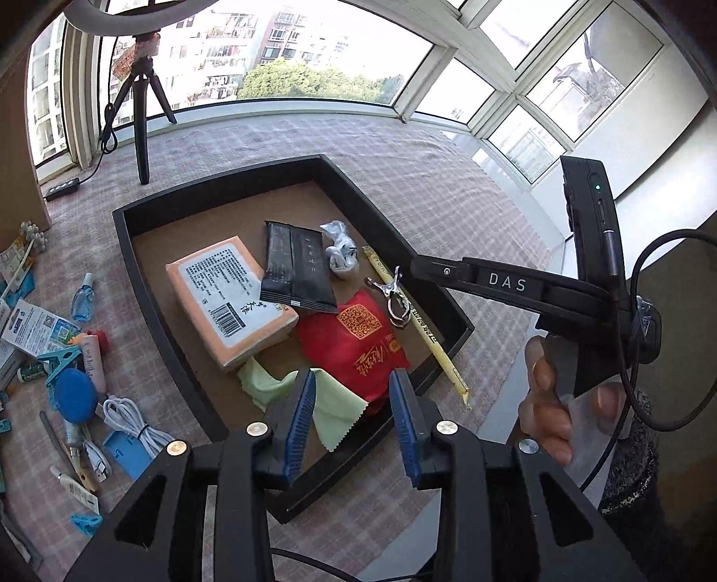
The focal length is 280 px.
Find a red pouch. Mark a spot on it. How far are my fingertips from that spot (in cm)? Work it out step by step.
Where the fingertips would meet: pixel (354, 373), depth ≈ 13.1 cm
Red pouch: pixel (359, 340), depth ≈ 26.4 cm
Forward = object depth − fingertip depth = 26.4 − 13.1 = 13.3 cm
Right of the fingertips ≈ 0.4 cm
Down from the fingertips ≈ 0.3 cm
Straight-line distance = √(forward² + right² + down²) = √(13.3² + 0.4² + 0.3²) = 13.3 cm
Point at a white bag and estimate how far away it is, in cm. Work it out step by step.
Pixel: (341, 250)
Edge pixels: (326, 253), (355, 245)
Size in pixels = √((355 − 326)² + (253 − 245)²) = 30 px
Physical size ≈ 3.8 cm
Depth = focal length × physical size / size in pixels = 280 × 3.8 / 30 = 35.5 cm
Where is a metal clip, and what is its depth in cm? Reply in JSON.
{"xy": [397, 298], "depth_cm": 33.9}
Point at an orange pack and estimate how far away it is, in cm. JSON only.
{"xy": [224, 296], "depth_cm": 22.6}
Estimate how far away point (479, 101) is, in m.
1.00
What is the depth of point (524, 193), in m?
1.10
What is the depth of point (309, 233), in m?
0.35
